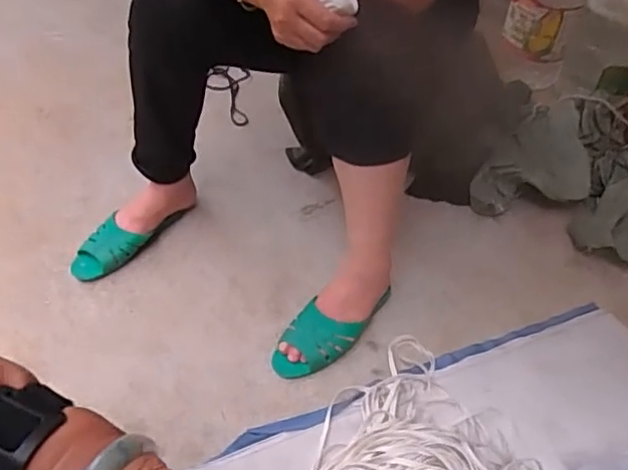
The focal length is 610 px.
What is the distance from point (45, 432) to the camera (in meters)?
0.272

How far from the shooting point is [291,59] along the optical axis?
1.003 m

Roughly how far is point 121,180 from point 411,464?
0.806m

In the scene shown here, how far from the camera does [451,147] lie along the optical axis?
45.06 inches

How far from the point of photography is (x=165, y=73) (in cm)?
94.5

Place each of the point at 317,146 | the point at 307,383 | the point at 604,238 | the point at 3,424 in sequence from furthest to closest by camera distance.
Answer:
1. the point at 317,146
2. the point at 604,238
3. the point at 307,383
4. the point at 3,424

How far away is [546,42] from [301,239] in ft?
2.494

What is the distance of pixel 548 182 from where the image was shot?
1.142 m

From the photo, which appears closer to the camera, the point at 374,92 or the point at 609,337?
the point at 609,337

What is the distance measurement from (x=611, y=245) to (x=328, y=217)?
0.502 m

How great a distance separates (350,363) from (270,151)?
55.0 cm

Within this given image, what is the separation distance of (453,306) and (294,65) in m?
0.483

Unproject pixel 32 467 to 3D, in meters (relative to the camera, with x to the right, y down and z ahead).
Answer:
(-0.122, 0.101, 0.263)

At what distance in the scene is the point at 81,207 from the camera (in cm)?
116.5

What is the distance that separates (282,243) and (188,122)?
0.278 m

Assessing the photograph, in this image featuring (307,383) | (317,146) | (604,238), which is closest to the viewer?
(307,383)

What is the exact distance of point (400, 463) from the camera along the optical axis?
0.706m

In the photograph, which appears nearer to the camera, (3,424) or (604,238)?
(3,424)

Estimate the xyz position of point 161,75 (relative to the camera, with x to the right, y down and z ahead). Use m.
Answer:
(-0.234, -0.243, 0.948)

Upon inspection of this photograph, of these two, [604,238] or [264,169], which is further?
[264,169]

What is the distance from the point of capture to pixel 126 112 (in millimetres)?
1406

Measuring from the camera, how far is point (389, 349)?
3.100 ft

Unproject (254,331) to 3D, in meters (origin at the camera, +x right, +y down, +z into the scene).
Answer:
(-0.095, 0.156, 0.978)
